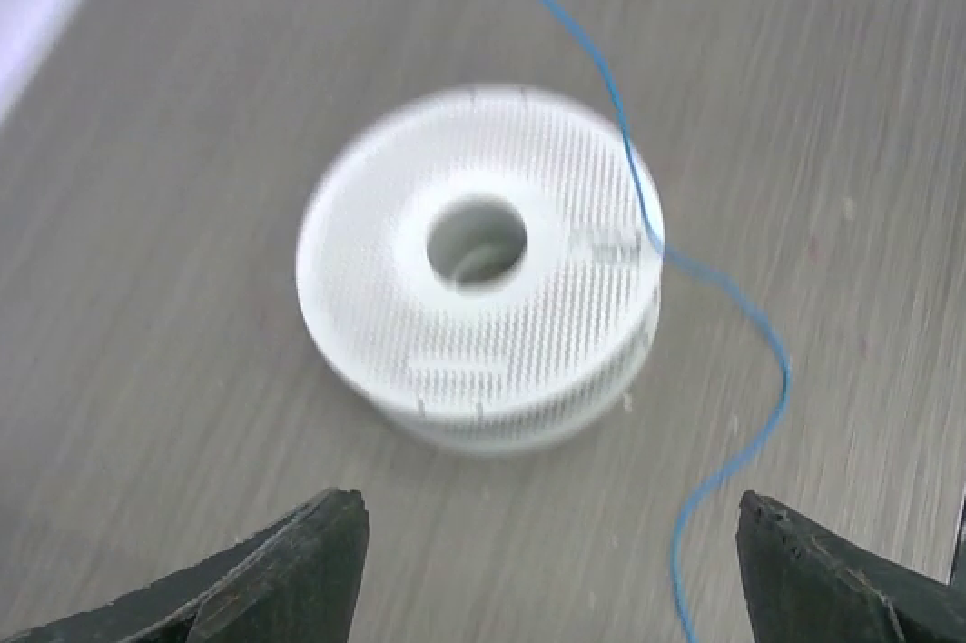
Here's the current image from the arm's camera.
Wider than 3.3 in? I mean the white spool. True or false?
Answer: True
How far away from the viewer does the white spool sit? Answer in inches. Round it. Digits only.
Answer: 18
